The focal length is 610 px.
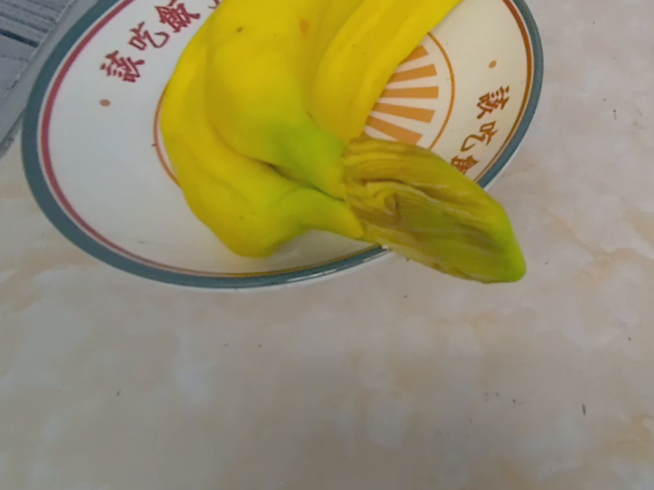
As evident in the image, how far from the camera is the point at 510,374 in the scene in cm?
18.4

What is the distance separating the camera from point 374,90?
0.766 feet

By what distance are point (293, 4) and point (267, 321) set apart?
0.10 meters

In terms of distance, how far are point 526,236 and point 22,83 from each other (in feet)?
0.96

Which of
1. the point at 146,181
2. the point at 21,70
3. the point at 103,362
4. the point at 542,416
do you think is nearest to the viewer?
the point at 542,416

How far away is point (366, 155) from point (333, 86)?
73 mm

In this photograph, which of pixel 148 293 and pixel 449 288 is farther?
pixel 148 293

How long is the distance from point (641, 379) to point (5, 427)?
0.19 meters

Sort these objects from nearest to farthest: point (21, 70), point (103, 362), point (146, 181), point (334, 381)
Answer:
point (334, 381)
point (103, 362)
point (146, 181)
point (21, 70)

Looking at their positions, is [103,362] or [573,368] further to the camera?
[103,362]

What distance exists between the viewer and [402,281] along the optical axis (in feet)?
0.69

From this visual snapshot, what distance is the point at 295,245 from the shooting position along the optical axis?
200 millimetres

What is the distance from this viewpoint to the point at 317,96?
0.659 ft

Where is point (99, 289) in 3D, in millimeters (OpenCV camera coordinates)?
(-74, 14, 235)

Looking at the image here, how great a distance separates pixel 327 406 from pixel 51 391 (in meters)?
0.09

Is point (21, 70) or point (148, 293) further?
point (21, 70)

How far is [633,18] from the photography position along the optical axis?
0.26 metres

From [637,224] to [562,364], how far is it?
6.1 centimetres

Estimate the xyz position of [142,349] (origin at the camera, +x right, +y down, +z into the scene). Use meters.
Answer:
(-0.056, 0.031, 0.218)

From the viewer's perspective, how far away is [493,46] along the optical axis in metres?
0.24

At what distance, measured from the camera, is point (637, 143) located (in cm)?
22.1

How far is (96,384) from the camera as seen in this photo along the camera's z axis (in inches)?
8.46

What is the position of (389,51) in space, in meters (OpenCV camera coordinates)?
(0.026, -0.071, 0.235)
